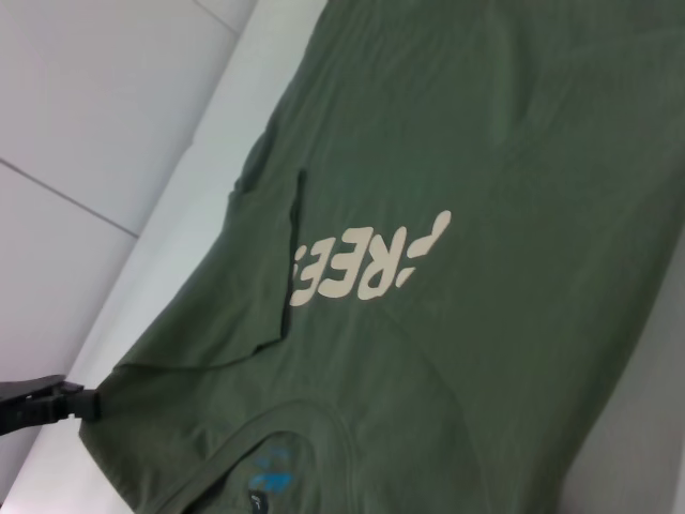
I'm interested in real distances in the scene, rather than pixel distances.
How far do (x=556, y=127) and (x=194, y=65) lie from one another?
824mm

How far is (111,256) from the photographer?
0.95 metres

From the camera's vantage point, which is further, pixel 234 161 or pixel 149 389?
pixel 234 161

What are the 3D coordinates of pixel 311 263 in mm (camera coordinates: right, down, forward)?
(-27, 3, 478)

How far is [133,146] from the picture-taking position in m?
0.98

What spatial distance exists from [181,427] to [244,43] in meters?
0.70

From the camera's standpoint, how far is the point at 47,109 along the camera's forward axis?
0.91 metres

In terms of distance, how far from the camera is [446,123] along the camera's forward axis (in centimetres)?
42.6

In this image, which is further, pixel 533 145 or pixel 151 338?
pixel 151 338

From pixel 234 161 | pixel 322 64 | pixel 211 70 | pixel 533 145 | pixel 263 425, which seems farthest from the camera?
pixel 211 70

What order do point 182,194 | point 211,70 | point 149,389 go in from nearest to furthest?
point 149,389 → point 182,194 → point 211,70

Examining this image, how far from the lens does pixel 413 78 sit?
49.2 cm

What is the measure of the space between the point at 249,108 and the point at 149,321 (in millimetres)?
295

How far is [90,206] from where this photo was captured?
93.7 cm

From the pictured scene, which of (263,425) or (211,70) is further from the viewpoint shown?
(211,70)

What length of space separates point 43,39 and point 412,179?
0.71m

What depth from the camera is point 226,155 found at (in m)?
0.80

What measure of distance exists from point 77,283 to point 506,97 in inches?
28.62

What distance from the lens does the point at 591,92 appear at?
1.106 ft

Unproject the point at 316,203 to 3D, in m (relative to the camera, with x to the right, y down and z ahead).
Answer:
(-0.026, -0.045, 0.520)

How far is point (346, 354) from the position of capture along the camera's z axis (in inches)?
15.54

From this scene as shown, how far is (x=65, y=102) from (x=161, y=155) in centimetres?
15.0

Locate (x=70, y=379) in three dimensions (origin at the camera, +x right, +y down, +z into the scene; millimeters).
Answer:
(-372, 160, 875)
